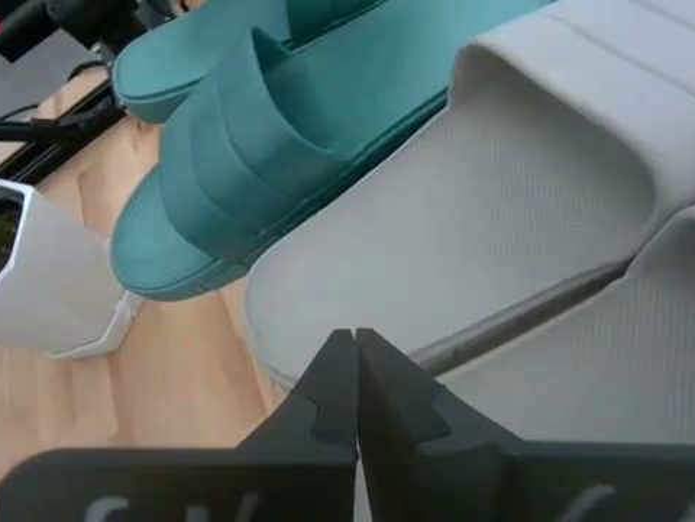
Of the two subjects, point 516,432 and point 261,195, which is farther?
point 261,195

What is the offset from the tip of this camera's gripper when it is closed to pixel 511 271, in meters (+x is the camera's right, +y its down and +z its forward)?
(0.053, -0.016, 0.053)

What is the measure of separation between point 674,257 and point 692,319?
1.8 cm

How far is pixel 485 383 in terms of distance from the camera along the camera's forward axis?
15.1 cm

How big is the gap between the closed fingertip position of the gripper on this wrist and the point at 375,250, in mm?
80

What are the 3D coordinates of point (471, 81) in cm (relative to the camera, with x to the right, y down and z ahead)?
(4.9, -7.1, 19.0)

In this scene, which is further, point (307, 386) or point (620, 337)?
point (620, 337)

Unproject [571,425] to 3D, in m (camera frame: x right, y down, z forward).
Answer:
(0.065, 0.048, 0.140)

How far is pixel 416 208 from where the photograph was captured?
18.8cm

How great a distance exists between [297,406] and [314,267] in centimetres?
12.3

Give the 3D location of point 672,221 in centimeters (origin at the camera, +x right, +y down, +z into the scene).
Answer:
(8.7, -1.1, 13.2)

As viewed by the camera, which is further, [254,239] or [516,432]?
[254,239]

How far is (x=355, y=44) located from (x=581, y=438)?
20.5cm

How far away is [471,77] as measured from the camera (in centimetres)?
18.9

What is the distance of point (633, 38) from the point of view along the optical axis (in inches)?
5.82

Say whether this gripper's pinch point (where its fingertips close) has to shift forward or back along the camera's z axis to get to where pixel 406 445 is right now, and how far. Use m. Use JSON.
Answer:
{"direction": "back", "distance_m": 0.045}

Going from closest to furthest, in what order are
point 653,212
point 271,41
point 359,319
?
point 653,212, point 359,319, point 271,41

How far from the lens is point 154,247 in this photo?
0.775ft

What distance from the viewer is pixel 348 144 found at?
8.41 inches

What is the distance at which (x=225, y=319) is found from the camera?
0.42 meters

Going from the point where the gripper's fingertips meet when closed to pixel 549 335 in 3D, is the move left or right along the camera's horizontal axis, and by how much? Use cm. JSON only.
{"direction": "right", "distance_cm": 6.1}

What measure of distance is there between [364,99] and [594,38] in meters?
0.10

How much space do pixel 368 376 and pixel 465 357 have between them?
0.09 metres

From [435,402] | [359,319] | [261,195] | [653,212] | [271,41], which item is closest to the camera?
[435,402]

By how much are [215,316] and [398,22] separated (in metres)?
0.29

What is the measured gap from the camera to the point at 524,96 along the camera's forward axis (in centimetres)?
17.8

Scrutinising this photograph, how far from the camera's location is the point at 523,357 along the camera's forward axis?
15.1 cm
